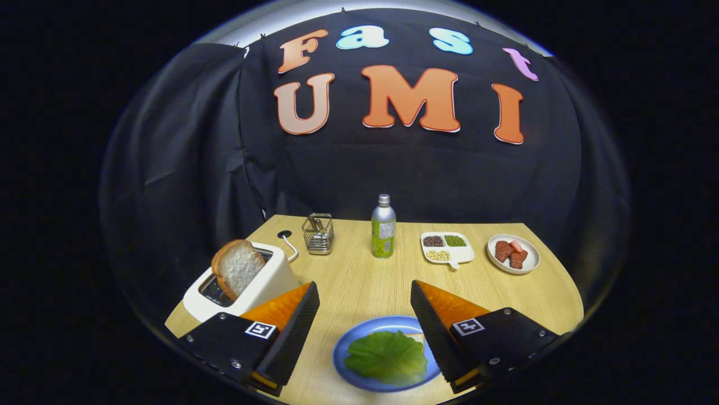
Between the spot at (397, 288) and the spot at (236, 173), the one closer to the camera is the spot at (397, 288).
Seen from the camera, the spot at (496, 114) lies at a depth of 0.473 m.
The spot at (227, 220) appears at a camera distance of 0.762 m.
